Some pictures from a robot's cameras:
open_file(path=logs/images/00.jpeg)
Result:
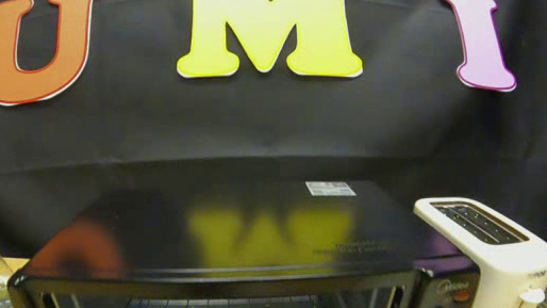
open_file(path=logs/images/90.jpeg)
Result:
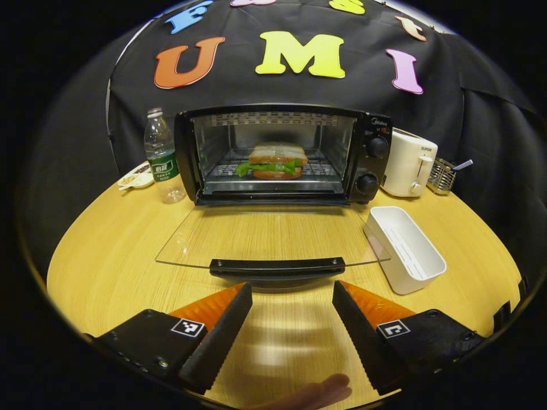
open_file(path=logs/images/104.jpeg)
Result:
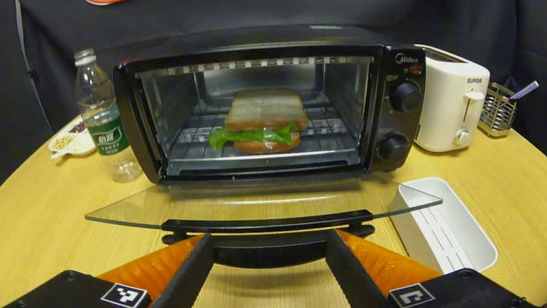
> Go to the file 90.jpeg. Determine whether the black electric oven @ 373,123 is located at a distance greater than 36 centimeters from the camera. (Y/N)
N
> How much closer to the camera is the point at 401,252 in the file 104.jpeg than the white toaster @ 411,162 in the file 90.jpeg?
6.1 centimeters
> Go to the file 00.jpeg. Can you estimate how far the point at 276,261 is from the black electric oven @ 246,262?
about 2.0 centimeters
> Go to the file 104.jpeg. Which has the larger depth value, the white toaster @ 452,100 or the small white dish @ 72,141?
the small white dish
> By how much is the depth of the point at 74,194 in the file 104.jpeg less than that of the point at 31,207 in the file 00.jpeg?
25.2 centimeters
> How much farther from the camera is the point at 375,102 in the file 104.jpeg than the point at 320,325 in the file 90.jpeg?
10.3 centimeters
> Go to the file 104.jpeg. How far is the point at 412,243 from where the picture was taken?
about 22.0 centimeters
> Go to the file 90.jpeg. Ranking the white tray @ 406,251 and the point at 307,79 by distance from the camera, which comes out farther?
the point at 307,79
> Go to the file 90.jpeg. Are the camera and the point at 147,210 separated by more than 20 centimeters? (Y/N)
Y
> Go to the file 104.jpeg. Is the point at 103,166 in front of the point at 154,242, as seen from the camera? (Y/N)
N
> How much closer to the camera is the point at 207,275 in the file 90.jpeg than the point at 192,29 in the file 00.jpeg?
37.4 centimeters
